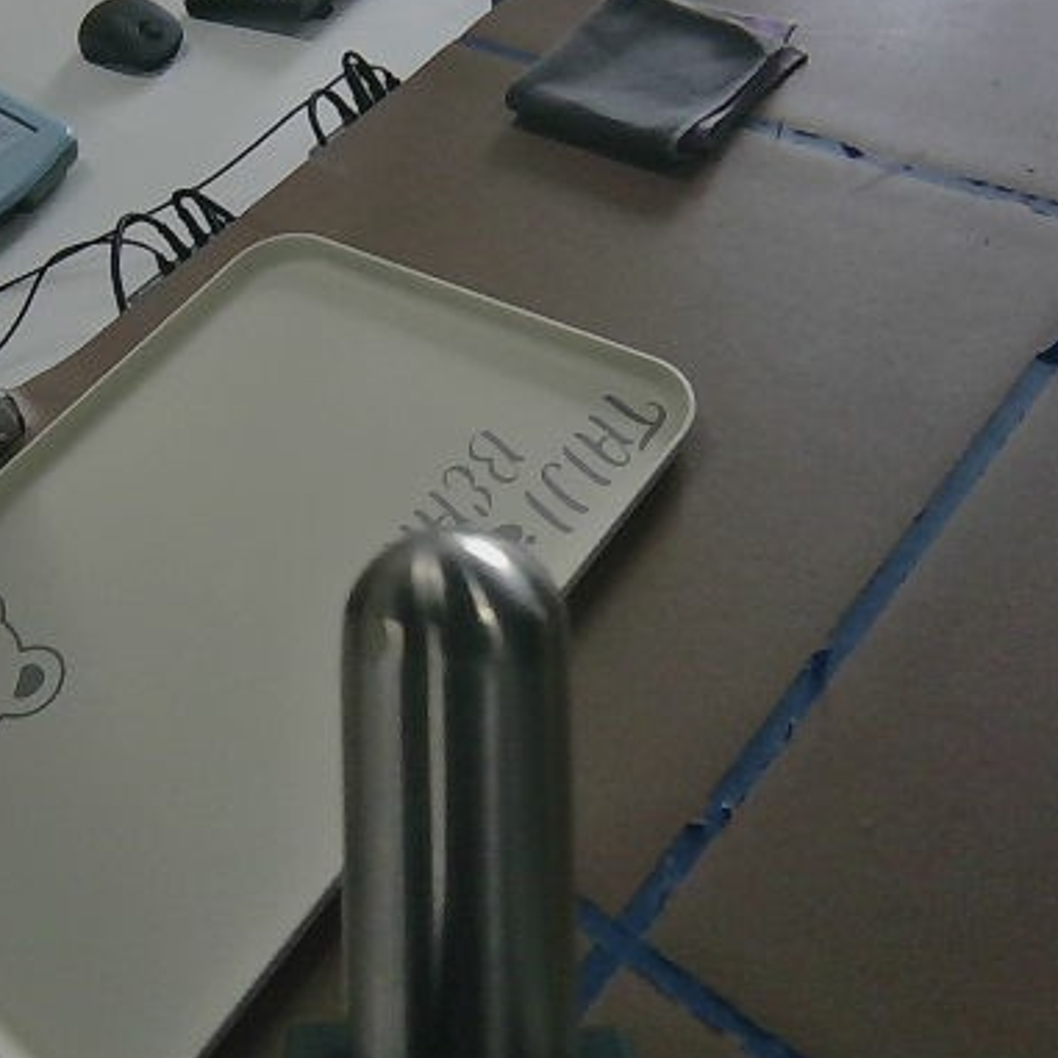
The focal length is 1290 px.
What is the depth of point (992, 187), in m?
0.591
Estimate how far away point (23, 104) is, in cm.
95.9
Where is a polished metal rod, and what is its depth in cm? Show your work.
Location: (456, 723)
Edge pixels: (346, 804), (569, 801)
Apparent span = sqrt((569 - 346)^2 + (804 - 801)^2) = 223 px
Actual span ≈ 1.9 cm
Distance = focal length * actual span / apparent span = 1290 * 1.9 / 223 = 11.0 cm
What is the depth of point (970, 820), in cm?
39.9
